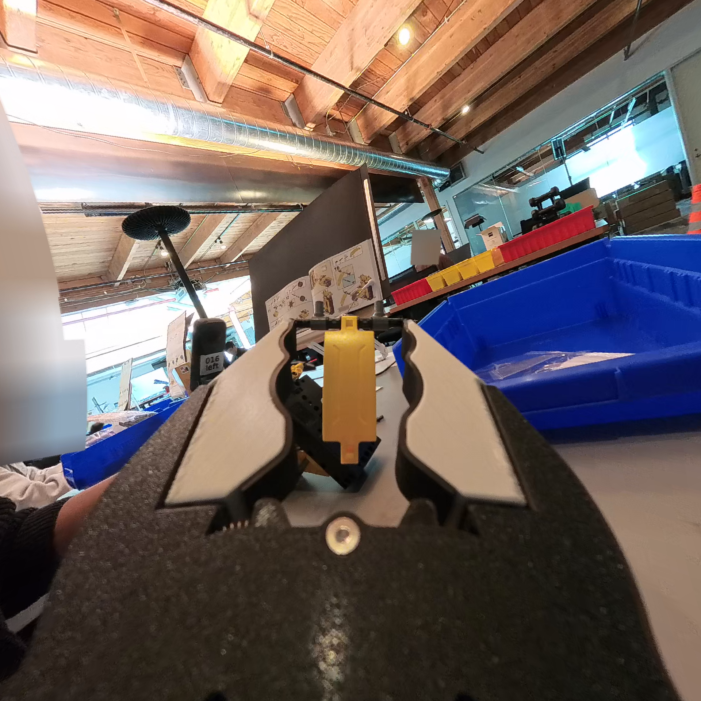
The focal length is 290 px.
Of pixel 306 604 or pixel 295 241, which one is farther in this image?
pixel 295 241

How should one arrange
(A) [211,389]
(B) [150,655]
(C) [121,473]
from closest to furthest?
1. (B) [150,655]
2. (C) [121,473]
3. (A) [211,389]

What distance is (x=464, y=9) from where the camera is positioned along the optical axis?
10.564 ft

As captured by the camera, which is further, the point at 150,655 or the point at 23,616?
the point at 23,616

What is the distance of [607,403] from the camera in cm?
18.8

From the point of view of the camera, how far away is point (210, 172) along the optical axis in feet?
9.447

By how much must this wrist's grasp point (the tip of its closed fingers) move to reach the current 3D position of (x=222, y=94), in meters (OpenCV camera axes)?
(-1.133, -2.262, 2.458)

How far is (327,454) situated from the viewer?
25.7 centimetres

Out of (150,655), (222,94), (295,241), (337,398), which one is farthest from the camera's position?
(222,94)

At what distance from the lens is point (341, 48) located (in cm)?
294.7

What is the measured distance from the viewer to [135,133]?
2.250m

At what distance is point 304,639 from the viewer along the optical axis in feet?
0.135

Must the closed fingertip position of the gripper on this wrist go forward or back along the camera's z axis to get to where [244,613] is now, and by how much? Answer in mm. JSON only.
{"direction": "back", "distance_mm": 109}

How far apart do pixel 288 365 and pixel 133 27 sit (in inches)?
141.85

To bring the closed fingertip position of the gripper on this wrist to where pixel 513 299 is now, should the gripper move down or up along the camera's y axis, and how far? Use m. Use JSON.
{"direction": "up", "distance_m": 0.063}

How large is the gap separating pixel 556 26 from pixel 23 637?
6.260 metres

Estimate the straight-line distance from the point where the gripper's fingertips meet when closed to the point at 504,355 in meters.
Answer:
0.351

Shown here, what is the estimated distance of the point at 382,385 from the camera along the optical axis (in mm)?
538

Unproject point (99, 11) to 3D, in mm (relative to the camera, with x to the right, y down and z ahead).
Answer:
(-1742, -2357, 2045)

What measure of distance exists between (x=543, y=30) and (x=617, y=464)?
597.3 cm

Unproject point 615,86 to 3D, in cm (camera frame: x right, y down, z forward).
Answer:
(446.6, -445.3, 496.5)

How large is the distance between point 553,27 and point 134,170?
5224mm

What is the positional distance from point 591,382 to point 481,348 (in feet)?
0.989

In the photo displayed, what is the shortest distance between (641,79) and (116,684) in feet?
26.573

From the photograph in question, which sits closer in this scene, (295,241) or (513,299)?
(513,299)

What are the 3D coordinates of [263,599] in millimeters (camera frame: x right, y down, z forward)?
(-13, 38, 45)

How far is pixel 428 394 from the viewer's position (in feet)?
0.293
